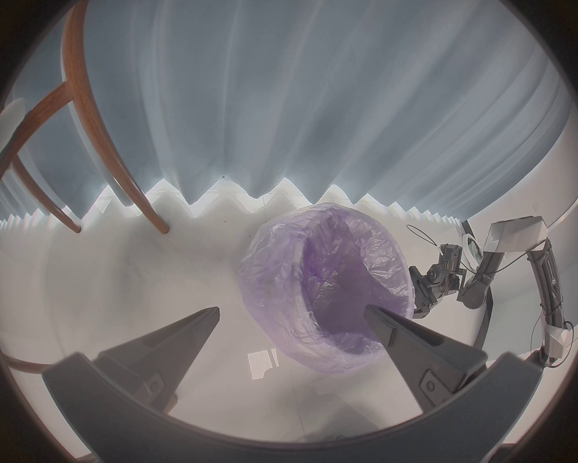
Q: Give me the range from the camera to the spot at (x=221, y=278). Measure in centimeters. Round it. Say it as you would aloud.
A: thirty-six centimetres
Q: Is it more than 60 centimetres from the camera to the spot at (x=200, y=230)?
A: no
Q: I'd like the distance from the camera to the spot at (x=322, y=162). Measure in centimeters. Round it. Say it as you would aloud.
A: forty centimetres
